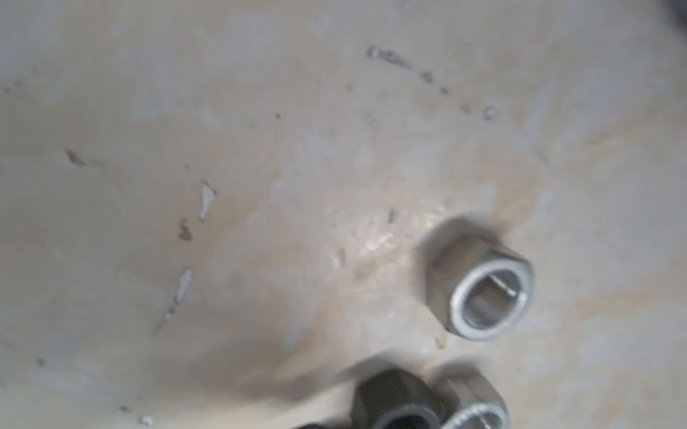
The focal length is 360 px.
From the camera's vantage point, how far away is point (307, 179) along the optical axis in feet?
0.28

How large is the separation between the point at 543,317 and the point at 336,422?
7.3 centimetres

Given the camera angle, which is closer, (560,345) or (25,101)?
(25,101)

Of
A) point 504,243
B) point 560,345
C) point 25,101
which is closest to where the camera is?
point 25,101

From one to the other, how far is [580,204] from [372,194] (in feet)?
0.20

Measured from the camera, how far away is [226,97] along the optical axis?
0.07 metres

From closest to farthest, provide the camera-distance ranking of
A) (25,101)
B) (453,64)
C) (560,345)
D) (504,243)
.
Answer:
(25,101), (453,64), (504,243), (560,345)

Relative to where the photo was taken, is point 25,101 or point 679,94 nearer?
point 25,101

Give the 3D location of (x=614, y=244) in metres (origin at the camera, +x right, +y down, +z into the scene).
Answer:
(0.080, 0.009, 0.118)

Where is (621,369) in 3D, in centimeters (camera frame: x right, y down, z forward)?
(10.0, 5.4, 14.1)

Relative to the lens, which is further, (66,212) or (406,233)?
(406,233)

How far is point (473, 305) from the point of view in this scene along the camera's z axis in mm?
103

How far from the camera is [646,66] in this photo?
10.0 cm

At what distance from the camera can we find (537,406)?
0.14 meters

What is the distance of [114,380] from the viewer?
87 mm

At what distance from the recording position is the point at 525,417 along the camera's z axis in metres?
0.14

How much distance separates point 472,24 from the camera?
0.09 metres

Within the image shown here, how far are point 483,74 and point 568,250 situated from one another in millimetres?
58

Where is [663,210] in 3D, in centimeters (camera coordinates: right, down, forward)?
(9.3, 0.0, 11.9)

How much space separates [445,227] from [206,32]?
2.80 inches

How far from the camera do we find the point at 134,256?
8.0cm

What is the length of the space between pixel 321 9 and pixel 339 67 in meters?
0.01

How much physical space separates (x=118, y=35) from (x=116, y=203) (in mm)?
31
